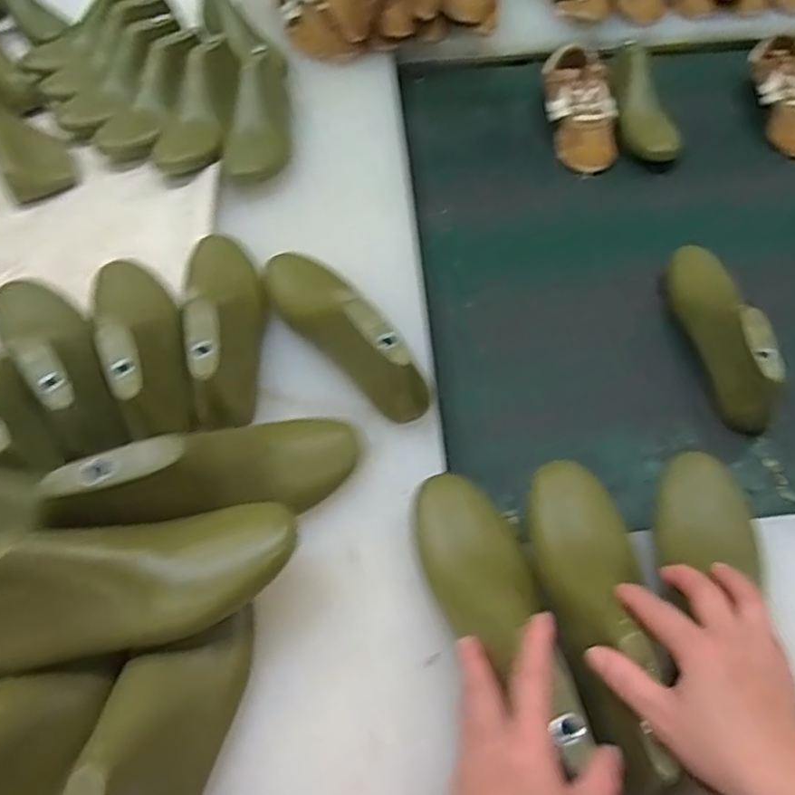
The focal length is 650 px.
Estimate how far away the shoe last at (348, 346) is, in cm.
61.2
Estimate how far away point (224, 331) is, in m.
0.58
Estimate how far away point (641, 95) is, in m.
0.88
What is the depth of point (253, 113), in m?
0.77
